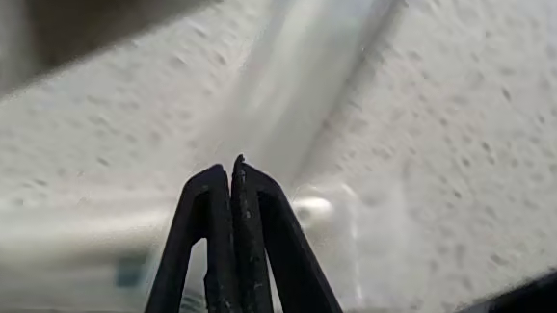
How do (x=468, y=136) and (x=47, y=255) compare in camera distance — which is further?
(x=468, y=136)

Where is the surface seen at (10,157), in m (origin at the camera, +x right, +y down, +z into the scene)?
(-0.087, 0.000, 0.195)

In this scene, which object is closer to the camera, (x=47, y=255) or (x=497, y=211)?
(x=47, y=255)

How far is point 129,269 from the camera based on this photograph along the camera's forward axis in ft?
0.613

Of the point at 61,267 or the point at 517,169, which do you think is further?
the point at 517,169

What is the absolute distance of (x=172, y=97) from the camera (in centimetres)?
20.1

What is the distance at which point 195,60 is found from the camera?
20.2cm

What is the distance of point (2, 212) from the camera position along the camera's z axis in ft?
0.631

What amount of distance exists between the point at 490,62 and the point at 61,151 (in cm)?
13.8

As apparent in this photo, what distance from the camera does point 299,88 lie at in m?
0.198

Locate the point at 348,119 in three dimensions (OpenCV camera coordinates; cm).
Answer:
(2.1, -1.1, 20.5)

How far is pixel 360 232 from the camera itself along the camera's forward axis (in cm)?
20.3

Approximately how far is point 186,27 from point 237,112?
0.104 ft

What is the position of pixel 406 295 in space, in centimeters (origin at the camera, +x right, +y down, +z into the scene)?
(4.0, 4.4, 20.5)

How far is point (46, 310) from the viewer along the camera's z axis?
0.193 metres

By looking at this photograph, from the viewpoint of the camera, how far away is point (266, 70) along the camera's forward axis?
0.652 feet

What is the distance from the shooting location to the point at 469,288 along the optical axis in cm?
20.7

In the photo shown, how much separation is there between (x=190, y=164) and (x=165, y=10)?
5.0 centimetres

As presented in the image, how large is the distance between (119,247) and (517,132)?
128 millimetres

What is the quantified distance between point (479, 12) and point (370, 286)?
0.091 meters

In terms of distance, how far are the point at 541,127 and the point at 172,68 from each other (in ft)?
0.382
